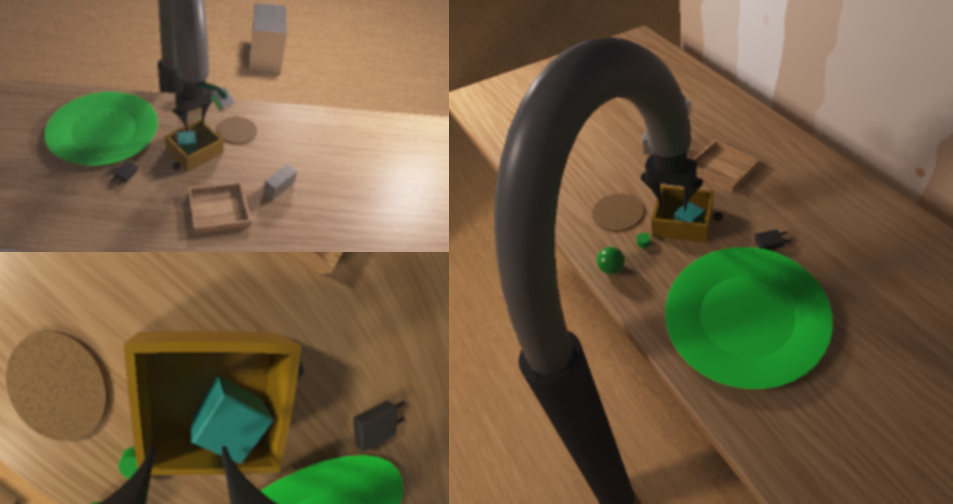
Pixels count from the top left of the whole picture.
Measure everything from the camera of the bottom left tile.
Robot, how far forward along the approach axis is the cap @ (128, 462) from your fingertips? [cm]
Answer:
3.4 centimeters
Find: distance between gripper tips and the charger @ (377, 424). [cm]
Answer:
16.8 centimeters
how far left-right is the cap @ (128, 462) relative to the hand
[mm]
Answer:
49 millimeters left
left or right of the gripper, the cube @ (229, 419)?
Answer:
right
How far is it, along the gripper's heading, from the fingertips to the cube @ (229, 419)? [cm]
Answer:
0.8 centimeters
